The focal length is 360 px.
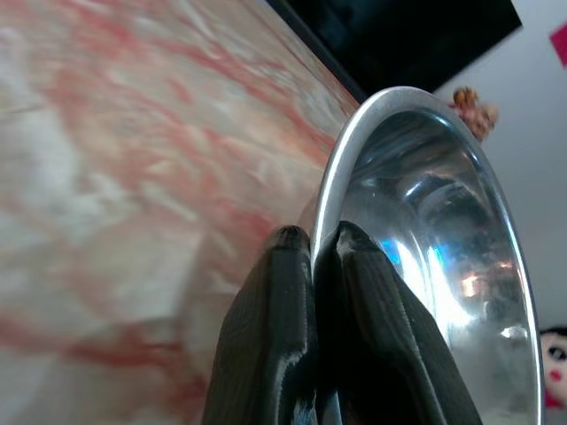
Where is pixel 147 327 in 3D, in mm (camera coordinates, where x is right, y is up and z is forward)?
(-59, -49, 153)

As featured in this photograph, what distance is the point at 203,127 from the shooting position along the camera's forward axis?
10.72 inches

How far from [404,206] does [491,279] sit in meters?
0.061

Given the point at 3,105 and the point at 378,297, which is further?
the point at 3,105

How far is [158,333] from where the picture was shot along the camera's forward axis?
155mm

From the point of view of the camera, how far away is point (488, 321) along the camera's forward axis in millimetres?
184

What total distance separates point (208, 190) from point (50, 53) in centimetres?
11.6

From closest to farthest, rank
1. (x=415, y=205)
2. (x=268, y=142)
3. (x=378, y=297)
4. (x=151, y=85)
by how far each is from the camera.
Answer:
(x=378, y=297) → (x=415, y=205) → (x=151, y=85) → (x=268, y=142)

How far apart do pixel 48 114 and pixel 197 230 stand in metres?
0.094

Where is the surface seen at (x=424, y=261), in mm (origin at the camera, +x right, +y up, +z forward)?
(72, -26, 187)

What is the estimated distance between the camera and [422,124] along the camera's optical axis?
14.3cm

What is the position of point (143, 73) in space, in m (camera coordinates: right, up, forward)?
(-0.101, 0.099, 0.255)

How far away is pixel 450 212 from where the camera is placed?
18.4 centimetres

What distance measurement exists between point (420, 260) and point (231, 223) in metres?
0.117

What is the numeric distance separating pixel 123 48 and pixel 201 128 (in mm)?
77

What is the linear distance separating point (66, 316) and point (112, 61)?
0.580 feet

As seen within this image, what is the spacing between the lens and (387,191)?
0.172m

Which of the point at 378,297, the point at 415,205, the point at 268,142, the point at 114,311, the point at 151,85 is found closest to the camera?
the point at 378,297

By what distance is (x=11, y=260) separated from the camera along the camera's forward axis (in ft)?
0.425

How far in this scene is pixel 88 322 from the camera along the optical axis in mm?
136

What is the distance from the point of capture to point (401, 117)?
0.422ft

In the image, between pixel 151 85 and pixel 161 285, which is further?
pixel 151 85

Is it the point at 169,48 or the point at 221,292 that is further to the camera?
the point at 169,48
